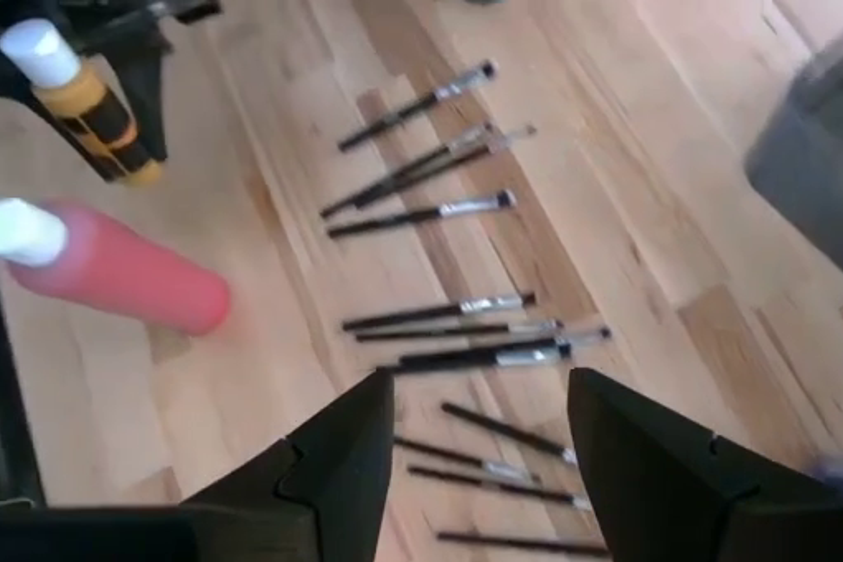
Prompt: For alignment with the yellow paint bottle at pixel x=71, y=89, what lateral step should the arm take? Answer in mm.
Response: 212 to the left

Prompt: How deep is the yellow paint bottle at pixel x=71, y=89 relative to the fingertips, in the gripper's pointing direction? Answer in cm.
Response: 21.3

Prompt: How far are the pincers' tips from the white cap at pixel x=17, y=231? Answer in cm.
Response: 24.5

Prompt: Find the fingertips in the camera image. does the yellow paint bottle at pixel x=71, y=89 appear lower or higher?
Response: higher

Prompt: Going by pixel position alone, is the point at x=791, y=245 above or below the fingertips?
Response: above

